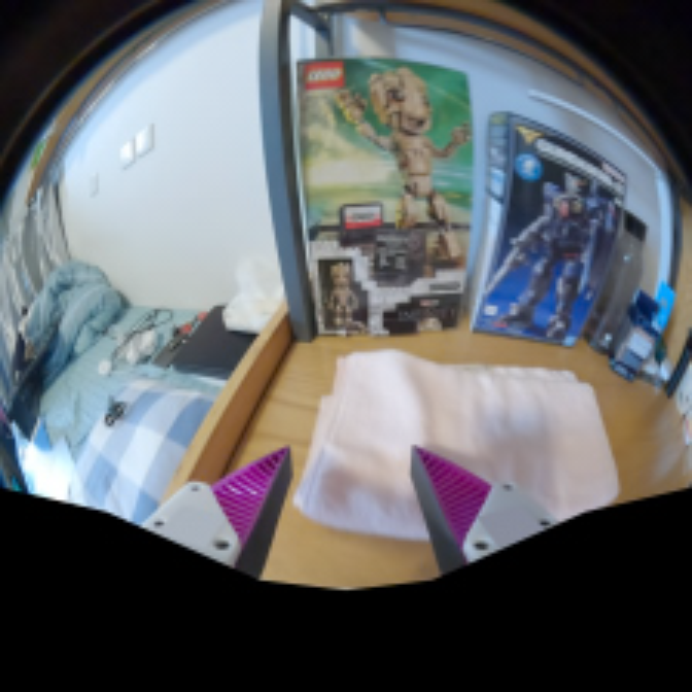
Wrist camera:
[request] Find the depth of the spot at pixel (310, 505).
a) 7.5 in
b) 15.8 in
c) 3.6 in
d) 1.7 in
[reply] a
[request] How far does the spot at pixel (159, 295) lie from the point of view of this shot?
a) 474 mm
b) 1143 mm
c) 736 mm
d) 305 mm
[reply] c
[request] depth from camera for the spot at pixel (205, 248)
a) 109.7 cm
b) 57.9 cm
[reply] b
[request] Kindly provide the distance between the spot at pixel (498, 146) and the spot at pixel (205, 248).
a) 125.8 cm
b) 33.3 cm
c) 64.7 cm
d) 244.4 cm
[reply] c
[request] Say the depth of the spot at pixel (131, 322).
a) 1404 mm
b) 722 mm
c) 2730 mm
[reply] b
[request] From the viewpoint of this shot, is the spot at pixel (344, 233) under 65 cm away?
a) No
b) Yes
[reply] b
